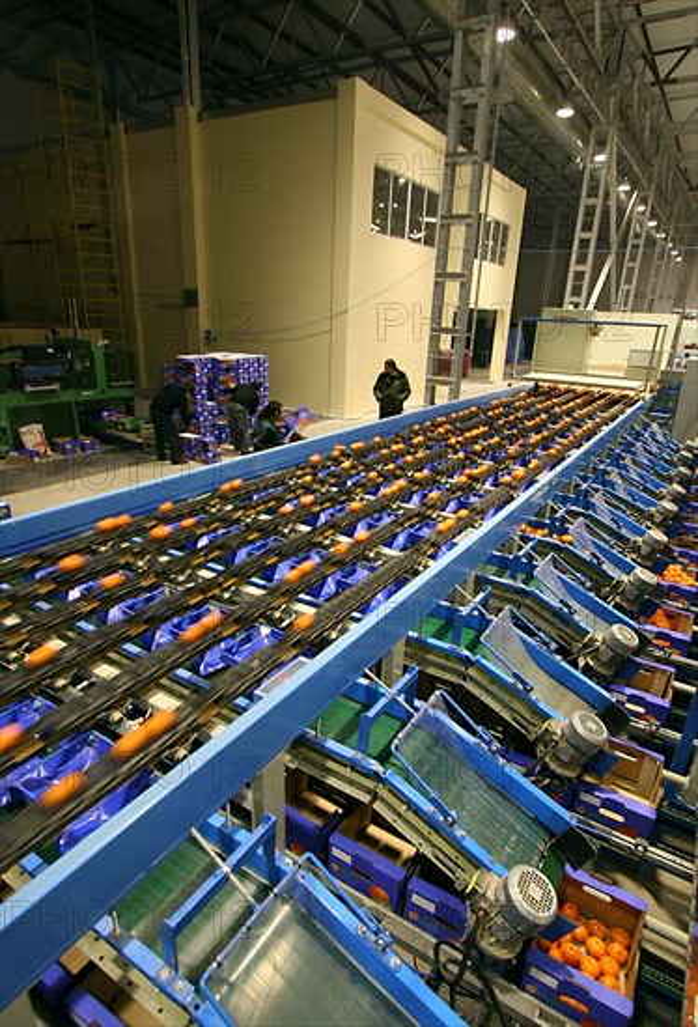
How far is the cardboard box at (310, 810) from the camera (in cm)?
204.1
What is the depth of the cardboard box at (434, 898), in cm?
180.6
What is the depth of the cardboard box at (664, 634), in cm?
334.9
